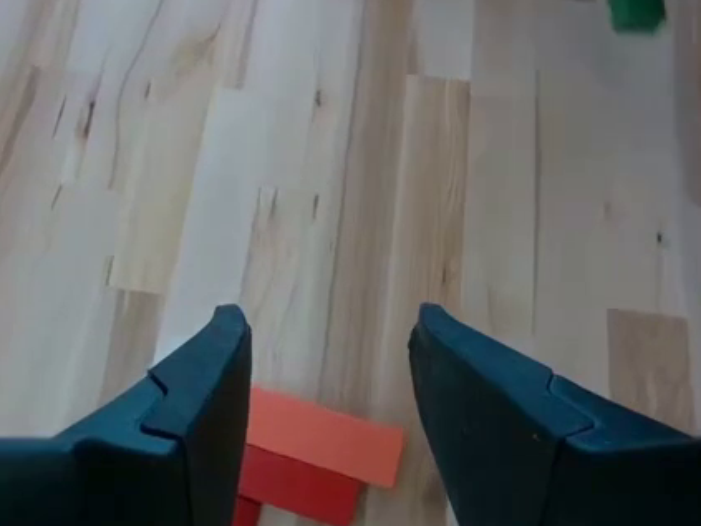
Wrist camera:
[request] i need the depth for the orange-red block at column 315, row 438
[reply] 28.3 cm
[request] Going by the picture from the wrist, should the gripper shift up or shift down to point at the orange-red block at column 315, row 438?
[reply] down
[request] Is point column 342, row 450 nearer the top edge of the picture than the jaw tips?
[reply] no
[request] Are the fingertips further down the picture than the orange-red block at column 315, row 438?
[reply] no
